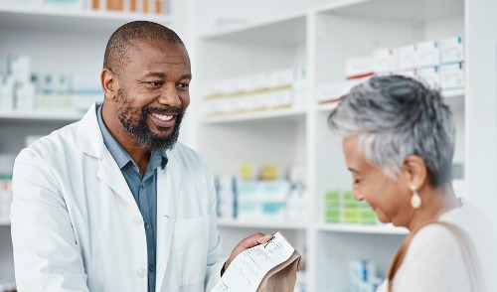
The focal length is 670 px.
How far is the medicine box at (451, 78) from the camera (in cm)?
268.8
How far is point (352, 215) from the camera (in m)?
3.104
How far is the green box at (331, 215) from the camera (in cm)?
317.8
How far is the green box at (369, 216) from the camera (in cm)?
303.1
